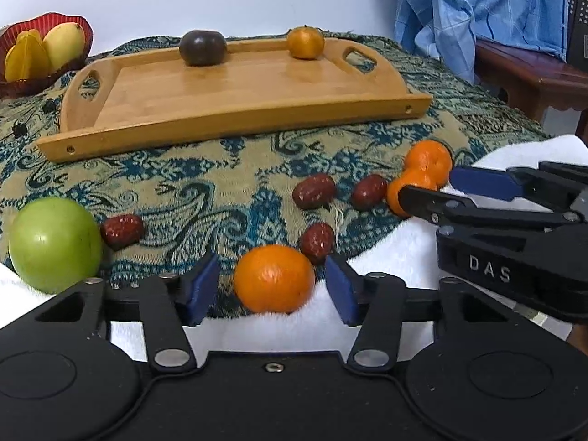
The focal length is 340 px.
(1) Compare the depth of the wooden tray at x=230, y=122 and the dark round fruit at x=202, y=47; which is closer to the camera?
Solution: wooden tray
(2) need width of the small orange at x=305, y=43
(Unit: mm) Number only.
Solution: 54
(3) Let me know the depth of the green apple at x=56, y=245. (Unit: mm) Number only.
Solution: 149
